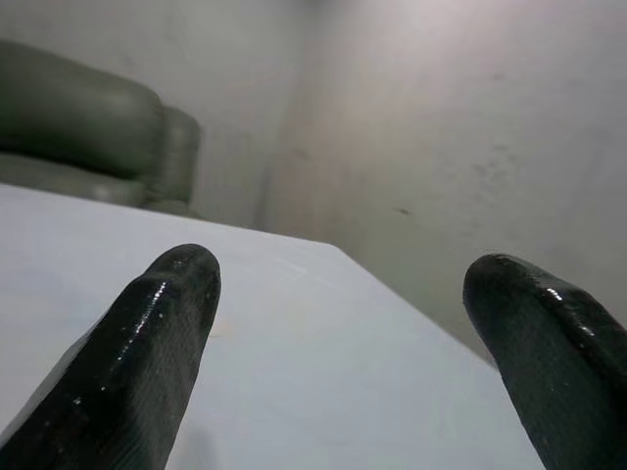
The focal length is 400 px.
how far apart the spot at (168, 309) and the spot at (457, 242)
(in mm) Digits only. 865
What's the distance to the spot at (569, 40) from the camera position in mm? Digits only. 784
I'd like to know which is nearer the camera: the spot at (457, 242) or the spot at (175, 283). spot at (175, 283)
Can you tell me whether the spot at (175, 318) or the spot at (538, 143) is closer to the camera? spot at (175, 318)
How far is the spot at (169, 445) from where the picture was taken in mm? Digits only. 73
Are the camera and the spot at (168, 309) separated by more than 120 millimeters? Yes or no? no
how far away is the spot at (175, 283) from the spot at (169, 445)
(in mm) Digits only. 30
